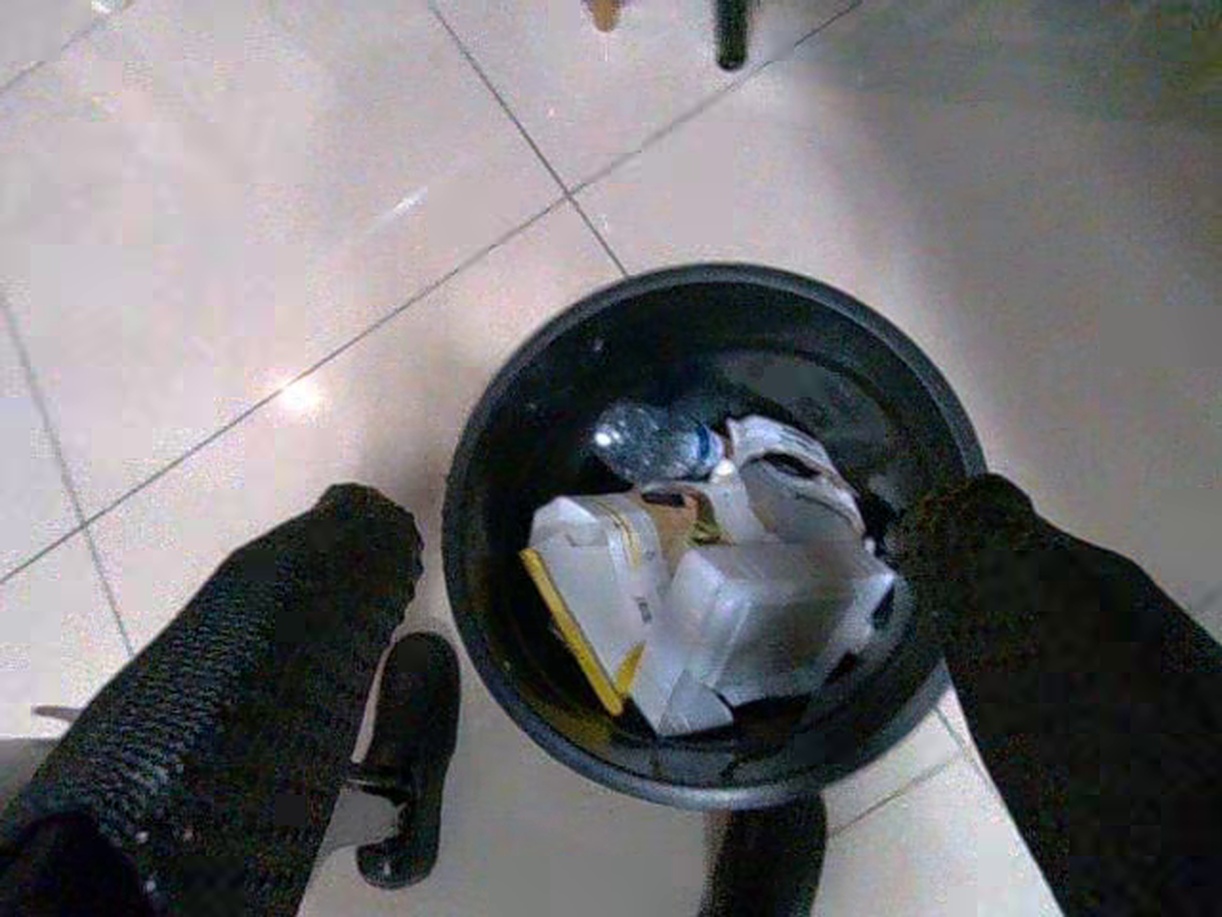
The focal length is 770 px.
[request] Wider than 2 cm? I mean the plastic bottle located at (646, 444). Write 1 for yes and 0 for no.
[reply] 1
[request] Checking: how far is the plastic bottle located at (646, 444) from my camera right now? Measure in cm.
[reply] around 45.6 cm
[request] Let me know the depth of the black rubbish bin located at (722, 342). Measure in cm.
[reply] around 44.3 cm
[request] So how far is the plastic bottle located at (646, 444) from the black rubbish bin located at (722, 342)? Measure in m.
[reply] around 0.074 m
